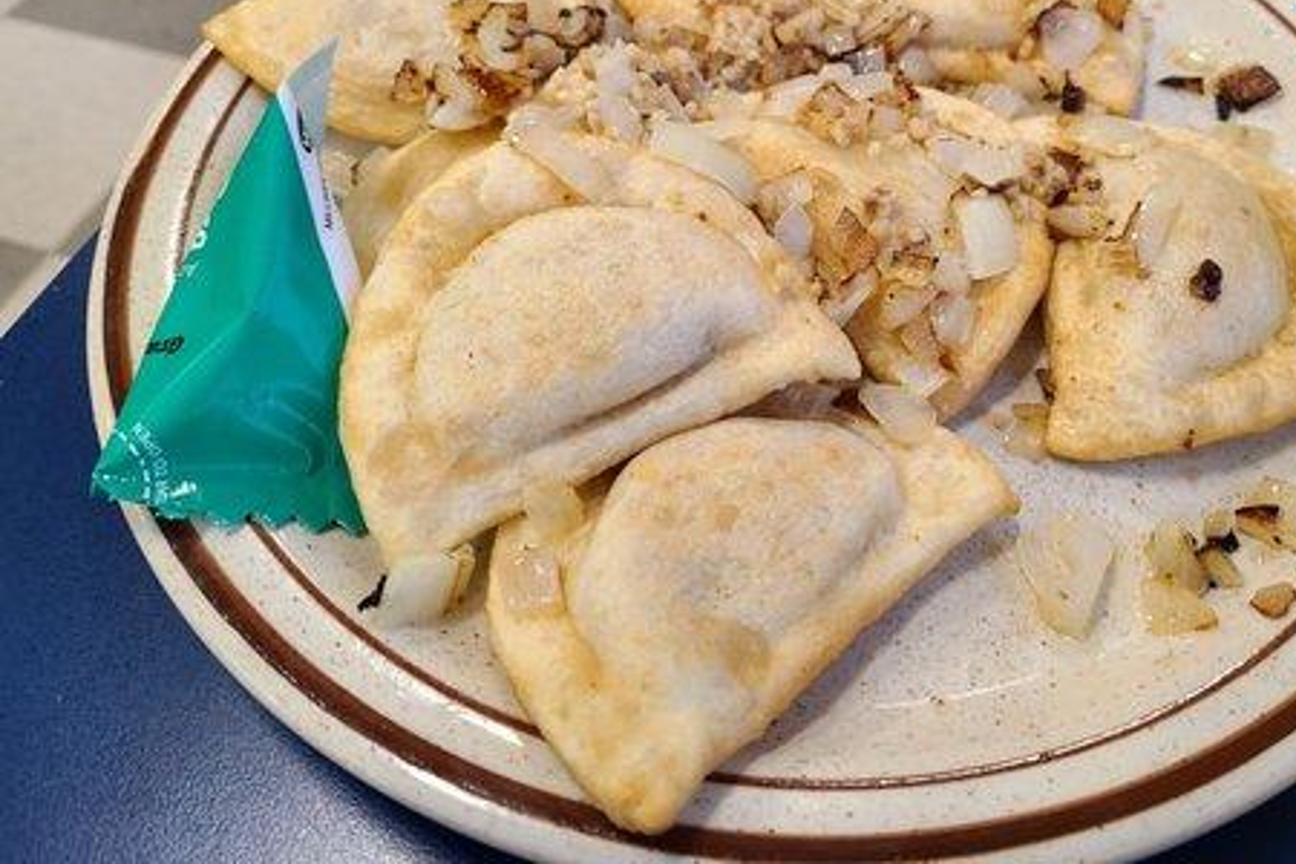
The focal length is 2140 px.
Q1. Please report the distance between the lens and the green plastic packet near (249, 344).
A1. 384 millimeters

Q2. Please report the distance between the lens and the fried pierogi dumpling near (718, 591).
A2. 361 millimeters

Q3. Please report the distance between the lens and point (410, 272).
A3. 402 millimeters

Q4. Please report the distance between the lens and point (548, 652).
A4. 358 millimeters

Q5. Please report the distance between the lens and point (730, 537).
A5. 363 millimeters

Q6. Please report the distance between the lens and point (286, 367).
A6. 390 millimeters

